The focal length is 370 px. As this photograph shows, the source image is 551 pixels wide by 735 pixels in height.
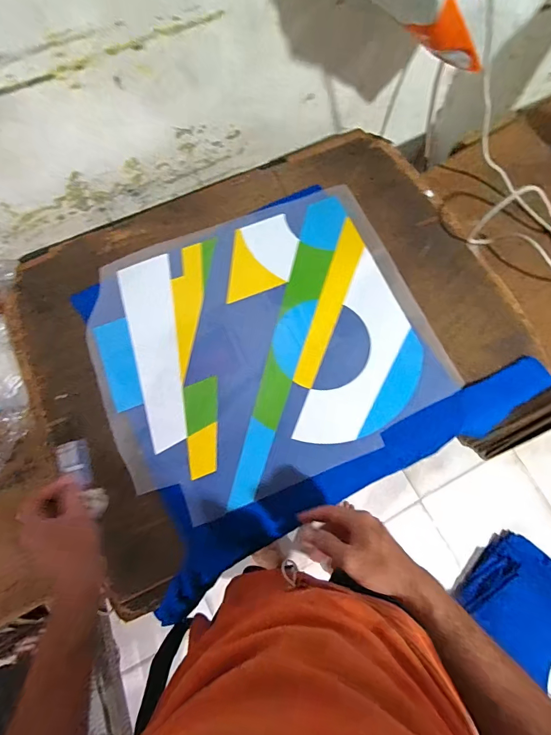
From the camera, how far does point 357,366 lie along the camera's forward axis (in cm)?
62.3

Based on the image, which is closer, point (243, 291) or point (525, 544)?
point (243, 291)

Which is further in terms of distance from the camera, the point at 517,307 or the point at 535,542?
the point at 535,542

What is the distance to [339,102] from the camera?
0.78 metres

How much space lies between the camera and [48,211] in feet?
2.26

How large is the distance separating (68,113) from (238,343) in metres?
0.43

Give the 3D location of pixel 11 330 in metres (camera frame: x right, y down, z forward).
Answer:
(-0.470, -0.066, 0.662)

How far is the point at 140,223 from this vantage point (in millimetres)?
723

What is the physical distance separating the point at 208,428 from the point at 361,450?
244 mm

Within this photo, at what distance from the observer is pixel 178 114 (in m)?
0.64

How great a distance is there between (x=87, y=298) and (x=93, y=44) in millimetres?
359

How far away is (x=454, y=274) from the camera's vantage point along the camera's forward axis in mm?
668

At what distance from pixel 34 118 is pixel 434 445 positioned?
0.79m

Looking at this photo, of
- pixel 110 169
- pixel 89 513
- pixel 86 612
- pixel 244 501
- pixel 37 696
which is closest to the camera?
pixel 37 696

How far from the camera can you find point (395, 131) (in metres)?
0.91

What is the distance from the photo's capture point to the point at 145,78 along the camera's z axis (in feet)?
1.85

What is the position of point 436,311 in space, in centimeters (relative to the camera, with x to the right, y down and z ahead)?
(28.1, -9.8, 64.9)

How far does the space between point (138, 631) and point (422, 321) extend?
1235 millimetres

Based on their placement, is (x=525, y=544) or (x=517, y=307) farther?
(x=525, y=544)

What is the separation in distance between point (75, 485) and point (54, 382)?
237 millimetres

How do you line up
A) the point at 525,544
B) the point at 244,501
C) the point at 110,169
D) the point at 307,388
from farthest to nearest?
the point at 525,544, the point at 110,169, the point at 307,388, the point at 244,501

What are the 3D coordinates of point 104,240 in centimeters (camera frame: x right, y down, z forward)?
(-32.3, -23.9, 70.1)

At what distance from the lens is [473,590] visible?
1.21 meters
